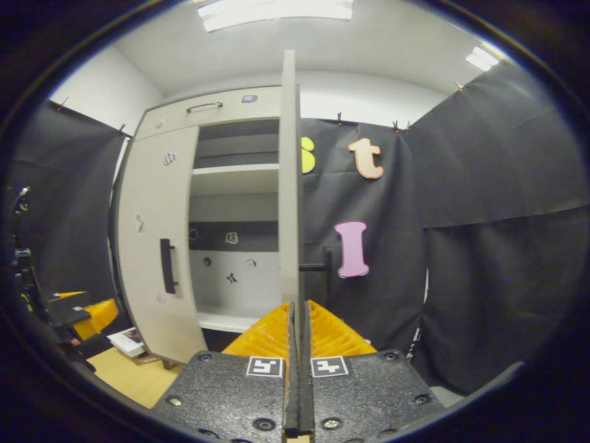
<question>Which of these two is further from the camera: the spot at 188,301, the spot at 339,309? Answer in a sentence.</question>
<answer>The spot at 339,309 is further.</answer>
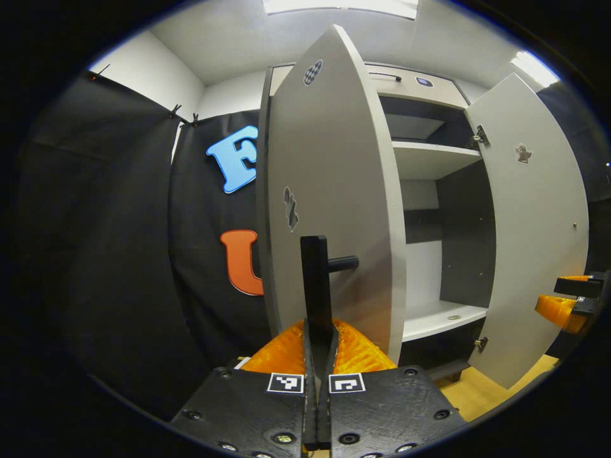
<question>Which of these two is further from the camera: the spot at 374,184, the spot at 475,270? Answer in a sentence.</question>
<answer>The spot at 475,270 is further.</answer>
